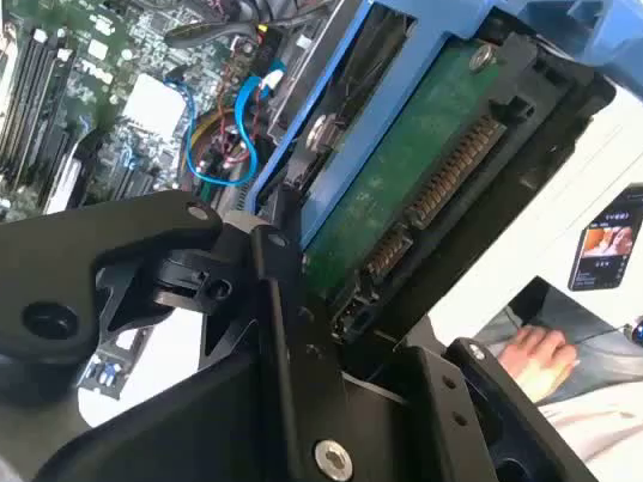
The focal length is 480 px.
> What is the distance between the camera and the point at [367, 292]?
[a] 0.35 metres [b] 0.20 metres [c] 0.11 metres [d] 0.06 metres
[c]
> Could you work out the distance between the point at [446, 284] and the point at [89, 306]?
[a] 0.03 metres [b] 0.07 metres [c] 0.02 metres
[b]
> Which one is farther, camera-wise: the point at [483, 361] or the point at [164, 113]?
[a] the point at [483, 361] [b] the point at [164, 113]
[b]
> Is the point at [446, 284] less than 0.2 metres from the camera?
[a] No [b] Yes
[b]
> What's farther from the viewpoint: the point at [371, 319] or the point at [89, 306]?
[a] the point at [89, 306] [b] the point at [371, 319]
[b]
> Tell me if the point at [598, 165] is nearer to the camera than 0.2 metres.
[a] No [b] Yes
[a]
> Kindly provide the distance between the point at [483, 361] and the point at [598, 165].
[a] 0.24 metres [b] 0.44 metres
[b]
